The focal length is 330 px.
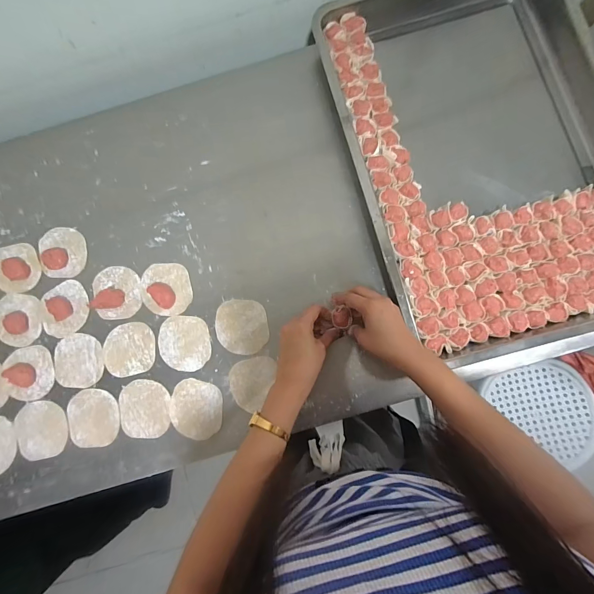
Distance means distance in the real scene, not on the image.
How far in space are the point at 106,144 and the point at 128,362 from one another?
1.238 feet

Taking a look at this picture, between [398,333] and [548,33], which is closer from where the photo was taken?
[398,333]

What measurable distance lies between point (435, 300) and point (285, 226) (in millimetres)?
257

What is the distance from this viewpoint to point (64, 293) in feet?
1.79

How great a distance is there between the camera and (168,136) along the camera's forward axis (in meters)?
0.57

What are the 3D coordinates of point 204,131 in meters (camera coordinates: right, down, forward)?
(-0.156, -0.278, 0.562)

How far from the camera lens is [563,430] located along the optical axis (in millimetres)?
785

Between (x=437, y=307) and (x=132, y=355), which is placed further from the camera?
(x=132, y=355)

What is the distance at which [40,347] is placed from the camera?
541 mm

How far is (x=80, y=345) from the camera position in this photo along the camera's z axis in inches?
21.00

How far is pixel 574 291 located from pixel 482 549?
428 millimetres

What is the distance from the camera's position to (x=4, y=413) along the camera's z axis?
20.91 inches

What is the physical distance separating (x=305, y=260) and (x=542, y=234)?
0.35 m

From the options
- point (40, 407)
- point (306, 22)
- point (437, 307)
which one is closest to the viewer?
point (437, 307)

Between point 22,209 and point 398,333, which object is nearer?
point 398,333

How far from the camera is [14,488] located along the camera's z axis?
1.681 feet

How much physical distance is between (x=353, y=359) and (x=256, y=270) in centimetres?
20.5

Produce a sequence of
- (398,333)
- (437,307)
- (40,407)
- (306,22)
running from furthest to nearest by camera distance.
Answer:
(306,22)
(40,407)
(437,307)
(398,333)

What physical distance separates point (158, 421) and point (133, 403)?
4.8 centimetres

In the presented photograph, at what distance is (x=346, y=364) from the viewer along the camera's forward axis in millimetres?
506

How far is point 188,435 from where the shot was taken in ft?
1.65

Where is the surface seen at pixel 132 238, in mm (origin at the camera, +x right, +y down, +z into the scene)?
(-271, -96, 550)

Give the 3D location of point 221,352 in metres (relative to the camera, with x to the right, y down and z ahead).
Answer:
(-0.117, 0.086, 0.519)
